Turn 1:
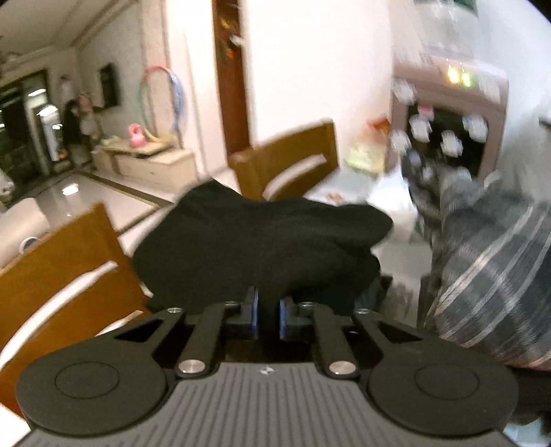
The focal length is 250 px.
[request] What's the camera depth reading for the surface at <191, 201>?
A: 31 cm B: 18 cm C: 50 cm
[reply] A
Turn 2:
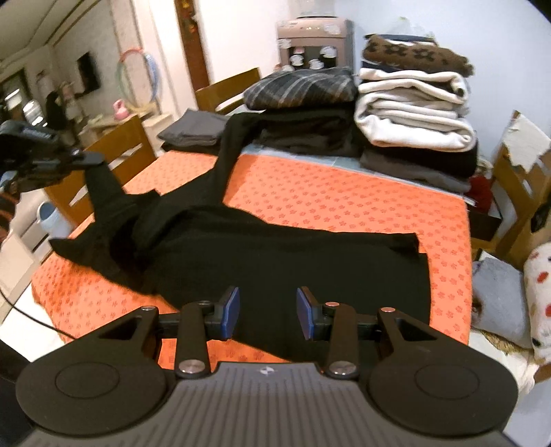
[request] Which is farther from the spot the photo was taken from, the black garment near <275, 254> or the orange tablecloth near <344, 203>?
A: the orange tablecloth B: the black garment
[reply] A
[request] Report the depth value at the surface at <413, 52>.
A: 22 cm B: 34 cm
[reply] B
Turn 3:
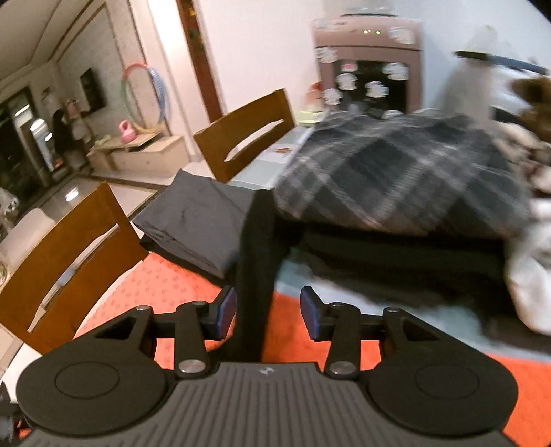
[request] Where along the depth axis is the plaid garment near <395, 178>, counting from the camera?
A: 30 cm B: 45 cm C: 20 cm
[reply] C
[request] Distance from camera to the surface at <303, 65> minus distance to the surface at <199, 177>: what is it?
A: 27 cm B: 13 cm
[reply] A
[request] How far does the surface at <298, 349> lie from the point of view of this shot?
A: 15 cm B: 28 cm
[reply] B
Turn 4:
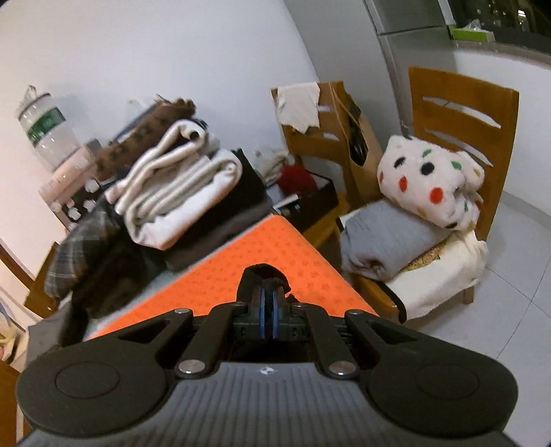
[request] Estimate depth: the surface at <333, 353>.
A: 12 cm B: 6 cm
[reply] B
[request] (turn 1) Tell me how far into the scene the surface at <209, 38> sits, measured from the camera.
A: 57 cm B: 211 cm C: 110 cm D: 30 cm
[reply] B
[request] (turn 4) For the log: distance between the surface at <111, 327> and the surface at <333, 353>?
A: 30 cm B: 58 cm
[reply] B
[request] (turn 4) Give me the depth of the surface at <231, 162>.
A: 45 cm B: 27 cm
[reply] A
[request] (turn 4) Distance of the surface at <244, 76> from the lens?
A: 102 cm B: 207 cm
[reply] A
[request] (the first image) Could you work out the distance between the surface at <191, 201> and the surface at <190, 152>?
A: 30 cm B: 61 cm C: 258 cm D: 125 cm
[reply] C
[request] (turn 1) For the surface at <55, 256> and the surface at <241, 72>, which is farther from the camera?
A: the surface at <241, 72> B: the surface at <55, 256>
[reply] A
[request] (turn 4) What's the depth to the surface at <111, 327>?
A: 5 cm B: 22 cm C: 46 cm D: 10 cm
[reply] C
